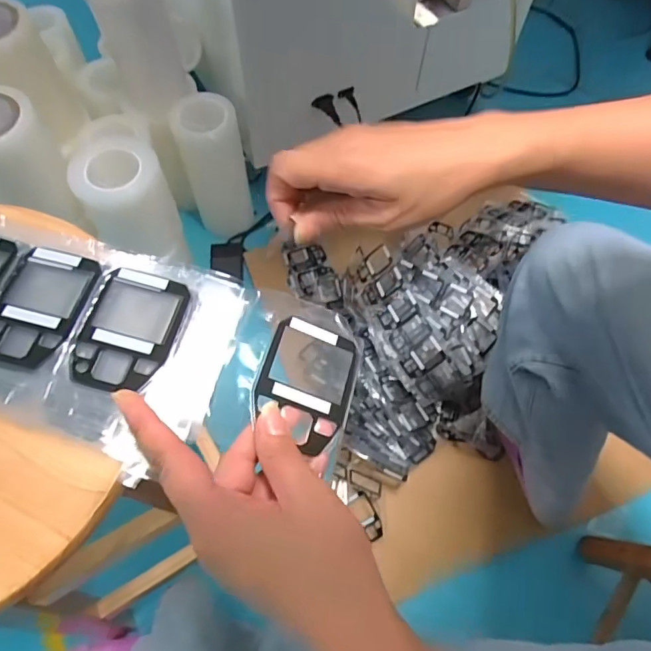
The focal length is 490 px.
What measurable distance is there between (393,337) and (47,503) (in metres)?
0.675

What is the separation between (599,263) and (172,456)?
0.466 m

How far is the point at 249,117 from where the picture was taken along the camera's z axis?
0.986 meters

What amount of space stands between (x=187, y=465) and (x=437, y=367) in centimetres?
67.0

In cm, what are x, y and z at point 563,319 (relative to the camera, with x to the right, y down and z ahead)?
(26.0, -0.7, 53.9)

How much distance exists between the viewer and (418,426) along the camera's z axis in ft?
2.820

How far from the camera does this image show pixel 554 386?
1.914 ft

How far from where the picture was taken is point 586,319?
0.516 m

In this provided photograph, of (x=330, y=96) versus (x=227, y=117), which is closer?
(x=227, y=117)

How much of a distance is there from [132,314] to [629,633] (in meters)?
0.844

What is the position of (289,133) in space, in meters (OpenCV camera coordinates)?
(-0.076, -0.403, 1.037)

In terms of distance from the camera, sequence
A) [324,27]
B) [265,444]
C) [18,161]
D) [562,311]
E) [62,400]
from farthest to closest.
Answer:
1. [324,27]
2. [18,161]
3. [562,311]
4. [62,400]
5. [265,444]

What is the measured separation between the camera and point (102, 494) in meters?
0.286

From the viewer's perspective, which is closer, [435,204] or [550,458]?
[435,204]

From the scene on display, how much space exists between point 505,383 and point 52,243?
25.13 inches

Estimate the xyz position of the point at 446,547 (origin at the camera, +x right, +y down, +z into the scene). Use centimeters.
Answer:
(20.5, 37.7, 83.9)

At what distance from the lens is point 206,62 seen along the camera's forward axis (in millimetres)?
1035

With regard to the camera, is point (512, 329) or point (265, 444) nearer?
point (265, 444)

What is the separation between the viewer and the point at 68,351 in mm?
292

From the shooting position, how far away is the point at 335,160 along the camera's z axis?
285 millimetres

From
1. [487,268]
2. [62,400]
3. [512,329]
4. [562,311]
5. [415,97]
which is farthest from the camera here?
[415,97]

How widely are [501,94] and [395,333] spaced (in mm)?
768

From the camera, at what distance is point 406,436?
844 millimetres
